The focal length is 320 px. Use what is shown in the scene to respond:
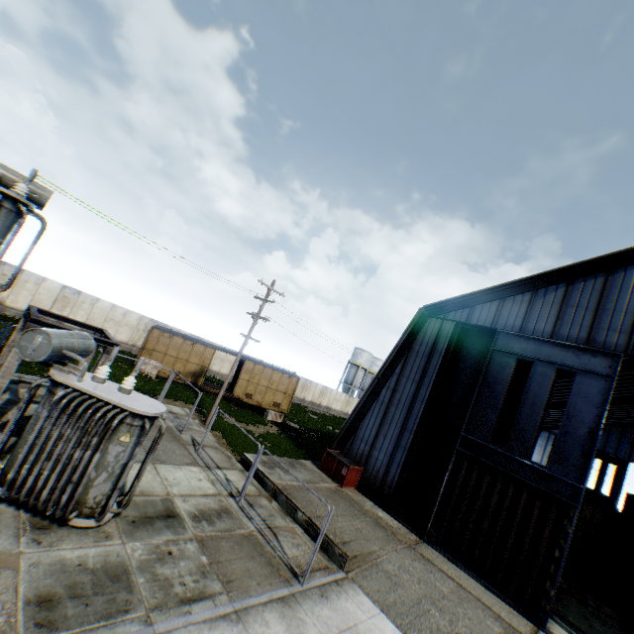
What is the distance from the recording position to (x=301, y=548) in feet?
34.7

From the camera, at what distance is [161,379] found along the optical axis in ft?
78.2

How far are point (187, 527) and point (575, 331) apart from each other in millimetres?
16872

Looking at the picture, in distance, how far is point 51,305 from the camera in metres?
24.5

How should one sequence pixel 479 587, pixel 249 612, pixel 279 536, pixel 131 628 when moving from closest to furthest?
1. pixel 131 628
2. pixel 249 612
3. pixel 279 536
4. pixel 479 587

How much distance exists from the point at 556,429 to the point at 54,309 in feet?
215

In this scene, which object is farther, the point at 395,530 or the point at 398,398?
the point at 398,398

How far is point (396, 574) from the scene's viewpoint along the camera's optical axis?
10781 mm

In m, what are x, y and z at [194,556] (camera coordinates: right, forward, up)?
(-3.15, 8.16, -6.16)

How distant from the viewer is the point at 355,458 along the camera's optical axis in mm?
18344

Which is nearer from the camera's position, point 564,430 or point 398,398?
point 564,430

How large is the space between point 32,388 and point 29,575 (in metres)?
3.80

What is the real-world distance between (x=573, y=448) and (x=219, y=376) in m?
31.0

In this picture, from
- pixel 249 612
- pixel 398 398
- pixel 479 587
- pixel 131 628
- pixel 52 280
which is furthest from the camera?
pixel 52 280

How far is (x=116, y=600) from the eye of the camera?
20.2 feet

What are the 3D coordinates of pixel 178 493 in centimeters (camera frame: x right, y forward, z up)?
(-461, 1057, -590)

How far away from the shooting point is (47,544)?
6691 mm

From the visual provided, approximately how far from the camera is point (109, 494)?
309 inches

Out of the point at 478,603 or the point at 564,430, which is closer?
the point at 478,603

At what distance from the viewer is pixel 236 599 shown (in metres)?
7.40

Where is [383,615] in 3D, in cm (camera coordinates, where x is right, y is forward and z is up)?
(191, 906, -854)

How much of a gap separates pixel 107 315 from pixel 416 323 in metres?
25.2

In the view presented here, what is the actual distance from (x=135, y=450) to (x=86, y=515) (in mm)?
1670
